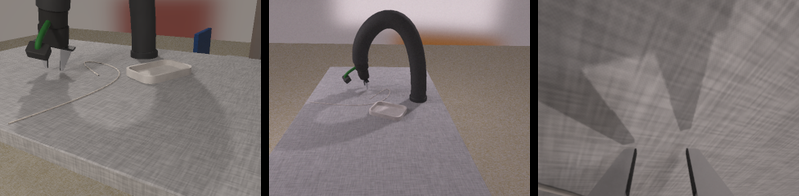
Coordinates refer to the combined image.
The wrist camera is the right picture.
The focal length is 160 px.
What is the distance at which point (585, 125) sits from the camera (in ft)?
0.305

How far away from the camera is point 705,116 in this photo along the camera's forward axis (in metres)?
0.111

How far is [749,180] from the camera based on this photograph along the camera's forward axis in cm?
20.7

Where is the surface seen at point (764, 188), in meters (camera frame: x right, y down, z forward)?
(0.145, 0.136, 0.243)

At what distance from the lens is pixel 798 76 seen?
0.106 metres

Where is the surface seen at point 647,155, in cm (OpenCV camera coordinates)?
(-1.7, 4.5, 12.5)

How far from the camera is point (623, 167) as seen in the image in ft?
0.307

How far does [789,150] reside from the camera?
0.578ft

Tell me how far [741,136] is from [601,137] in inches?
4.43

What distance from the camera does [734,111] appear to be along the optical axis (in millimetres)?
115

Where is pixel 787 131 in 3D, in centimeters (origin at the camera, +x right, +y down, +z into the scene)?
(11.1, 3.1, 14.9)

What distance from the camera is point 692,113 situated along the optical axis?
0.106 metres

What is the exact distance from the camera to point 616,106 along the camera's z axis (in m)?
0.089
